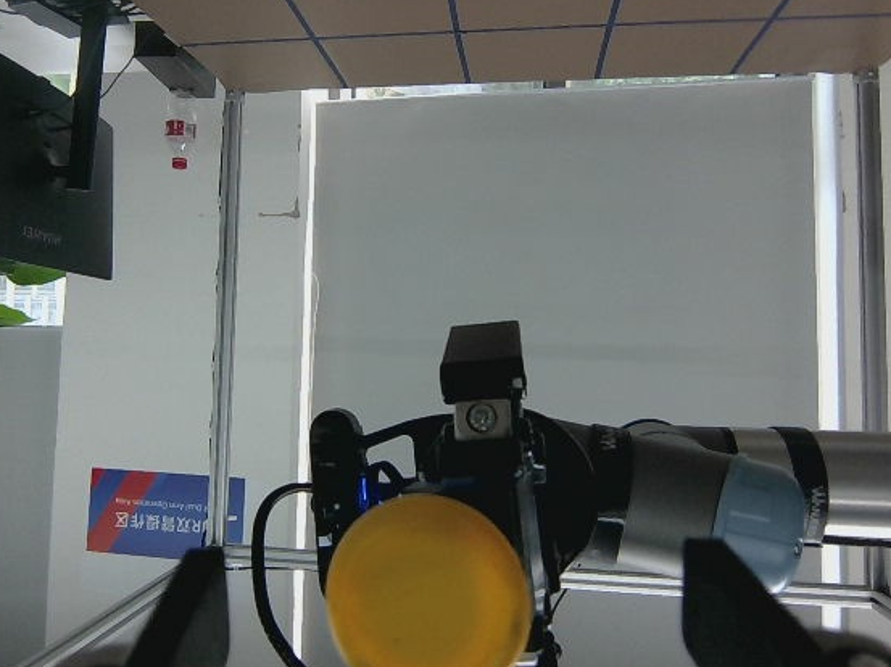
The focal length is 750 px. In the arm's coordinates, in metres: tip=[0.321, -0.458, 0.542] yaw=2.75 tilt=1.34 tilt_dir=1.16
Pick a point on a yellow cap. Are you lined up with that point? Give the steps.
Yellow cap: pixel (429, 596)
Where the gripper would land if lowered vertically: above the picture
Error right in the picture ≈ -0.006 m
Error up in the picture ≈ 0.035 m, after correcting for the viewing angle (in raw pixels, the point is below the landing spot)
Picture right, in the arm's axes = (cos(yaw), sin(yaw)) = (cos(2.75), sin(2.75)) = (-0.924, 0.382)
Picture up, in the arm's axes = (-sin(yaw), cos(yaw)) = (-0.382, -0.924)
Move = error right × picture right + error up × picture up = -0.006 × (-0.924, 0.382) + 0.035 × (-0.382, -0.924) = (-0.008, -0.035) m
New position = tip + move = (0.321, -0.458) + (-0.008, -0.035) = (0.313, -0.493) m
Length of the move = √((-0.008)² + (-0.035)²) = 0.036 m
Lined up (within 0.02 m)? 0.036 ≥ 0.02, so no
